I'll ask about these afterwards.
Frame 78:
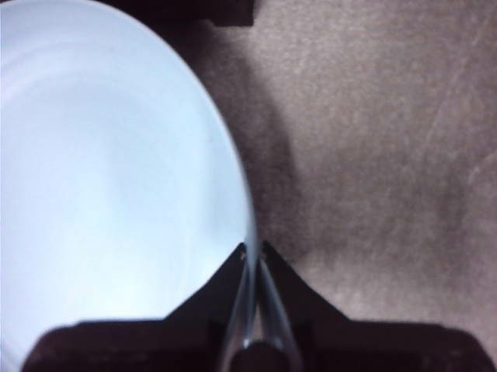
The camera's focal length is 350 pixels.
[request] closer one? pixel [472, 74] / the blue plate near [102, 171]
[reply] Looks like pixel [472, 74].
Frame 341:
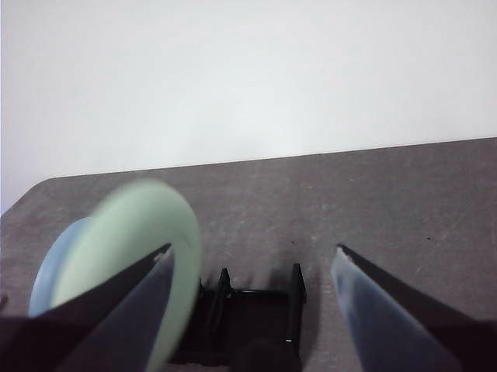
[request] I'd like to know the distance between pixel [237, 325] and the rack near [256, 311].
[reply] About 0.036 m, straight-line.
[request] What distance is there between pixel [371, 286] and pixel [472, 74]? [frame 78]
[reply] My estimate is 0.083 m.
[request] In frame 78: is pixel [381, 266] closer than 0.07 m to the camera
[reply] no
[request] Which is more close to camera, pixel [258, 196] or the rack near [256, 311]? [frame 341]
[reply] Going with the rack near [256, 311].
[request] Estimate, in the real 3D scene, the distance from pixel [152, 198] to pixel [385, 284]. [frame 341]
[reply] That's roughly 0.330 m.
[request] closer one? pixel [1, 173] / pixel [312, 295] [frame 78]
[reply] Pixel [312, 295], by the look of it.
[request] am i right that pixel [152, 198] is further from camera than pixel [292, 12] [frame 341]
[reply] no
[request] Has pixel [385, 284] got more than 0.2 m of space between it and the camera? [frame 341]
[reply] no
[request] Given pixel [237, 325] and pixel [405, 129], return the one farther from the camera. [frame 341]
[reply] Pixel [405, 129].
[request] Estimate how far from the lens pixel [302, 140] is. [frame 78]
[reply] Around 0.138 m.
